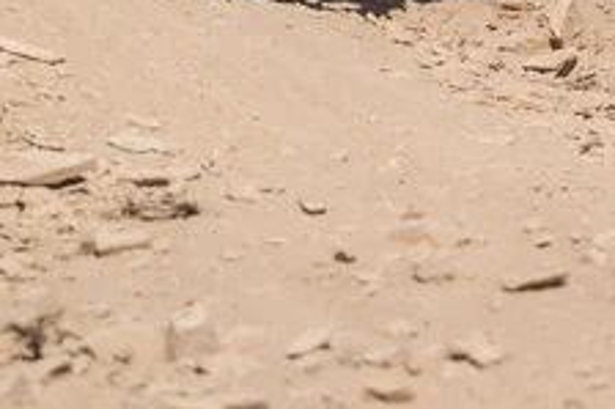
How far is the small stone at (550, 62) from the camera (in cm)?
1119.5
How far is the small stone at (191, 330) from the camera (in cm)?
673.2
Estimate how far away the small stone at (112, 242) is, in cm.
748.4
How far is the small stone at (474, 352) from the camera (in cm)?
669.5
